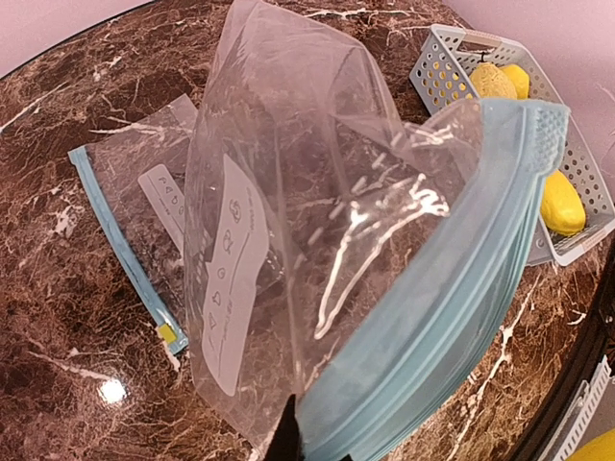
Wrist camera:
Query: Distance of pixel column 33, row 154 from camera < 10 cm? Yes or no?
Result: no
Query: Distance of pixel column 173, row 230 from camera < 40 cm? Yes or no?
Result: yes
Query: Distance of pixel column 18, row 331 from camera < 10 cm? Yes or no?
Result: no
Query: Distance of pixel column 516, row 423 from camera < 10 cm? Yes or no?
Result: no
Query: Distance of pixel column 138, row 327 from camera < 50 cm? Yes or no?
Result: yes
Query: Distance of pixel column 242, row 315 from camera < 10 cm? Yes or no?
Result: no
